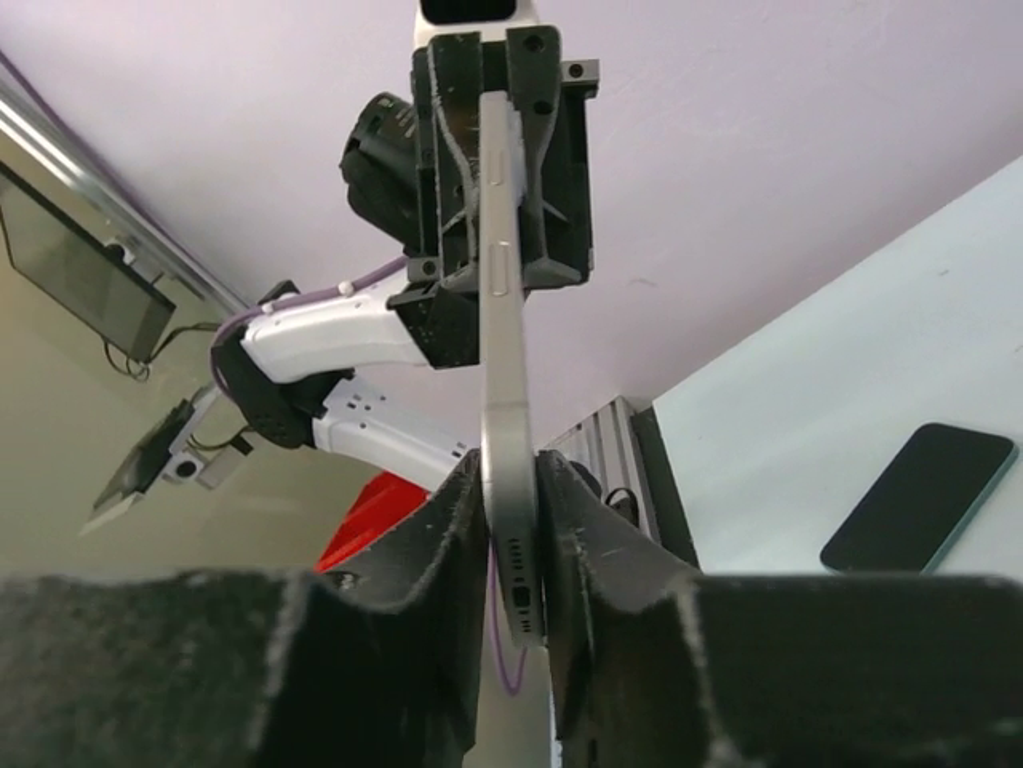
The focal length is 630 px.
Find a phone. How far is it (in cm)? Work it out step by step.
Location: (921, 503)
Endpoints: (881, 474), (957, 534)
Size in the image = √((957 − 881)² + (534 − 474)²) = 97 px
Real size ≈ 7.3 cm
Distance = focal length × real size / size in the image = 630 × 7.3 / 97 = 47.4 cm
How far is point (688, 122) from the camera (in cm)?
68.3
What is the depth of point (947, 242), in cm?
63.5
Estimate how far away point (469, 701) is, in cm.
9.2
